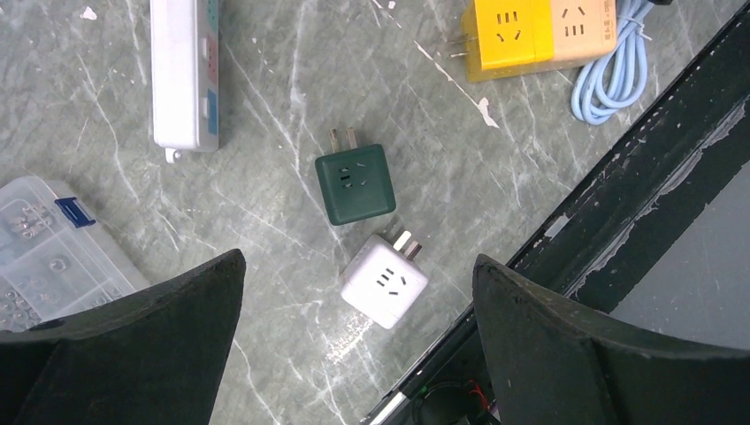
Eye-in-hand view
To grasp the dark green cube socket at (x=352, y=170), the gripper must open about 5.6 centimetres.
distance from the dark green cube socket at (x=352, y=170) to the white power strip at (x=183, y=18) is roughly 15.7 centimetres
